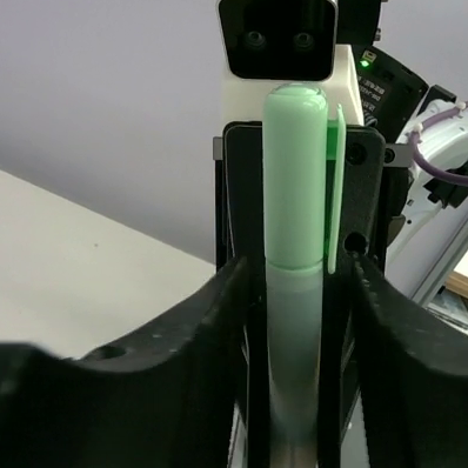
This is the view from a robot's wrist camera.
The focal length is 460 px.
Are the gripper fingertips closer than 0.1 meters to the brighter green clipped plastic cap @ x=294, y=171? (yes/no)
yes
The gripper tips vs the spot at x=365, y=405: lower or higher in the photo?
higher
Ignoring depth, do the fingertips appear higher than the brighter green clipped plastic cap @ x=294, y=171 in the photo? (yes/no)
no
